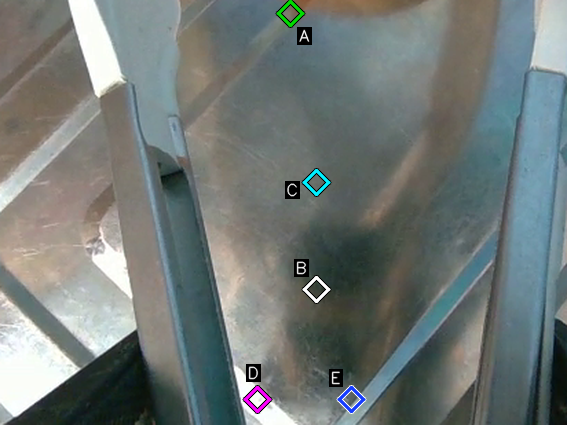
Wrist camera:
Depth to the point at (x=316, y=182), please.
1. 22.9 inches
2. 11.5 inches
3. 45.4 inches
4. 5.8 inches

4

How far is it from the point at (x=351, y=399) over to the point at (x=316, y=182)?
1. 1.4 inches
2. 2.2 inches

2

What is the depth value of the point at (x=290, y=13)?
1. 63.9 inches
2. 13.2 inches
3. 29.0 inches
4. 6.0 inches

4

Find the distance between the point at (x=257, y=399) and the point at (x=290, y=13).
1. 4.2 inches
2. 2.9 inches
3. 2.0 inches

1

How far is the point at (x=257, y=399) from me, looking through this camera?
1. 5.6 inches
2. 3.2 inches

1

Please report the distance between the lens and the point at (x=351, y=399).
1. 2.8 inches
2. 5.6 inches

2

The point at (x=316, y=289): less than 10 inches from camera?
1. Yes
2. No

1

